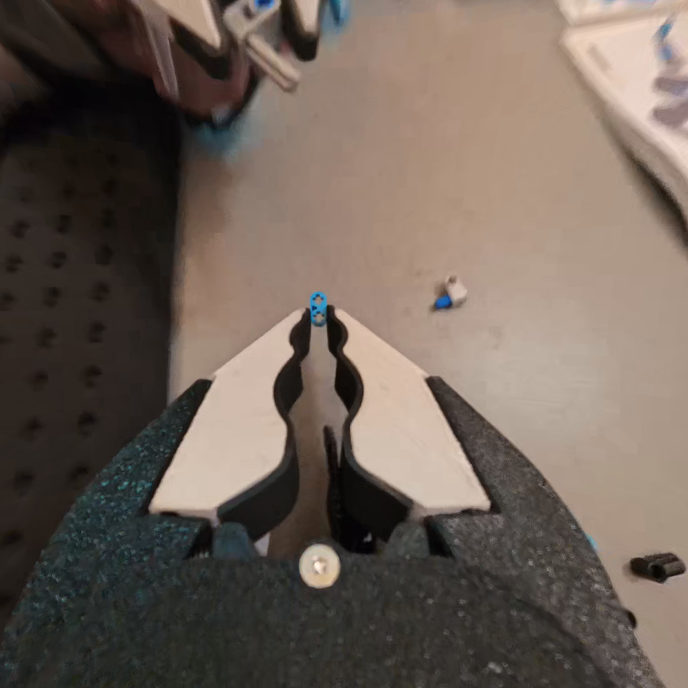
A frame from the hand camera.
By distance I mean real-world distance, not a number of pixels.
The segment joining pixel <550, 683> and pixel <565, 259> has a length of two hundred one millimetres.
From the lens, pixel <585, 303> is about one hundred eighty-eight millimetres away.
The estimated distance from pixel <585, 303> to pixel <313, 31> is one hundred seventy-eight millimetres.
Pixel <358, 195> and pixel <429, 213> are forty-four millimetres apart.
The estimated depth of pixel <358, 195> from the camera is two hundred nine millimetres.
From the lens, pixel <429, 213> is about two hundred five millimetres away.
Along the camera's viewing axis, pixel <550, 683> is forty-two millimetres out.
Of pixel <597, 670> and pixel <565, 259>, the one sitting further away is pixel <565, 259>.
